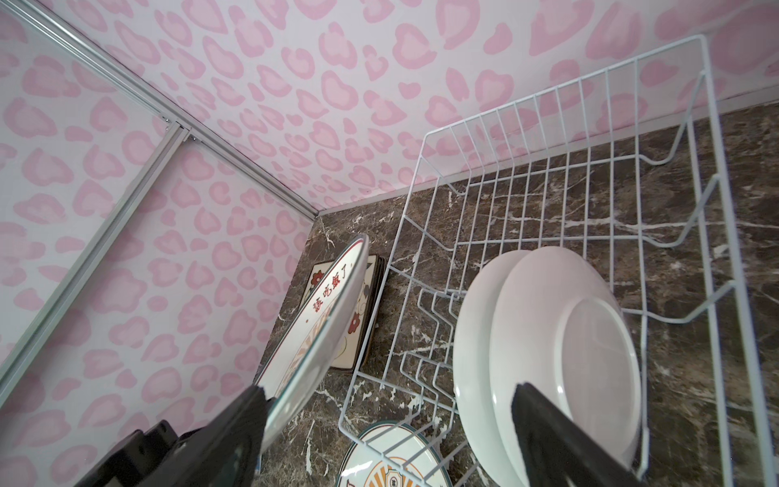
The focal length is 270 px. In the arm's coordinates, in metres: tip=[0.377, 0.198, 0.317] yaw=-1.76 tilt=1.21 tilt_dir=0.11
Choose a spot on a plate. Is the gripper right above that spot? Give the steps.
Plate: at (474, 320)
Spot straight below the gripper: (562, 439)
Gap right in the picture ≈ -0.006 m
Gap up in the picture ≈ 0.067 m
Picture right, in the arm's axes = (cos(yaw), sin(yaw)) = (cos(-1.76), sin(-1.76)) = (-0.188, -0.982)
Picture up, in the arm's axes = (-sin(yaw), cos(yaw)) = (0.982, -0.188)
Move = gap right · picture right + gap up · picture up = -0.006 · (-0.188, -0.982) + 0.067 · (0.982, -0.188) = (0.067, -0.007) m
Target = tip + move = (0.377, 0.198) + (0.067, -0.007) = (0.444, 0.191) m
Distance to move = √(0.067² + (-0.007)²) = 0.067 m
Lined up (within 0.02 m)? 0.067 ≥ 0.02, so no
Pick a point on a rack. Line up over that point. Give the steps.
Rack: at (517, 201)
Spot straight below the gripper: (562, 439)
Gap right in the picture ≈ 0.042 m, after correcting for the viewing angle (in raw pixels, the point is left of the landing spot)
Gap up in the picture ≈ 0.302 m
Picture right, in the arm's axes = (cos(yaw), sin(yaw)) = (cos(-1.76), sin(-1.76)) = (-0.188, -0.982)
Picture up, in the arm's axes = (-sin(yaw), cos(yaw)) = (0.982, -0.188)
Move = gap right · picture right + gap up · picture up = 0.042 · (-0.188, -0.982) + 0.302 · (0.982, -0.188) = (0.289, -0.098) m
Target = tip + move = (0.377, 0.198) + (0.289, -0.098) = (0.666, 0.100) m
Distance to move = √(0.289² + (-0.098)²) = 0.305 m
Lined up to begin with (within 0.02 m)? 0.305 ≥ 0.02, so no
